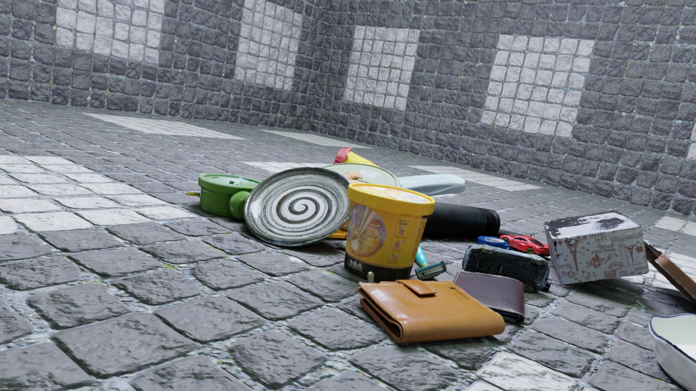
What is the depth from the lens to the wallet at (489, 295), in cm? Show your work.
Opposite edges: (457, 272), (524, 318)
Real size across the line of sight ≈ 10.6 cm
Apparent size = √((524 − 457)² + (318 − 272)²) = 81 px
Focal length ≈ 500 px
Distance = focal length × real size ÷ apparent size = 500 × 10.6 ÷ 81 = 65.4 cm
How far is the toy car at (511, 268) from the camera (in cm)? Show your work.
Opposite edges: (462, 260), (548, 277)
Real size across the line of sight ≈ 12.8 cm
Apparent size = √((548 − 462)² + (277 − 260)²) = 88 px
Distance = focal length × real size ÷ apparent size = 500 × 12.8 ÷ 88 = 72.7 cm
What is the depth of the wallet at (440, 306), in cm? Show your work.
Opposite edges: (358, 282), (504, 329)
Real size across the line of sight ≈ 16.9 cm
Apparent size = √((504 − 358)² + (329 − 282)²) = 153 px
Distance = focal length × real size ÷ apparent size = 500 × 16.9 ÷ 153 = 55.2 cm
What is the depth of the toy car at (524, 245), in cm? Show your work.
Opposite edges: (499, 237), (549, 250)
Real size across the line of sight ≈ 10.1 cm
Apparent size = √((549 − 499)² + (250 − 237)²) = 52 px
Distance = focal length × real size ÷ apparent size = 500 × 10.1 ÷ 52 = 97.1 cm
